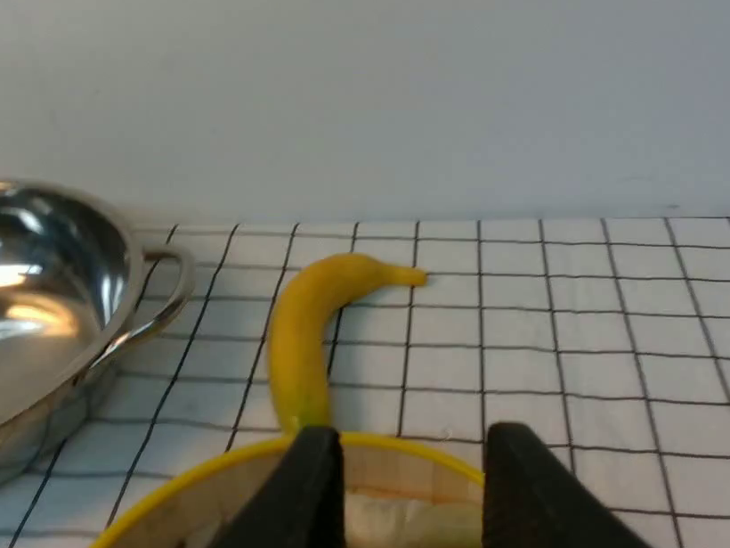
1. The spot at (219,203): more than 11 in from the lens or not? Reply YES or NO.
YES.
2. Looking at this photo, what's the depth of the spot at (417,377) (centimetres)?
The camera is 49.7 cm from the spot at (417,377).
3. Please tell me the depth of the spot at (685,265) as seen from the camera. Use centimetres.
The spot at (685,265) sits about 57.0 cm away.
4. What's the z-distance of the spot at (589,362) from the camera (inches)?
The camera is 19.6 in from the spot at (589,362).
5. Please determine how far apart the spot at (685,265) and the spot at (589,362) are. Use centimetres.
Somewhere around 12.9 cm.
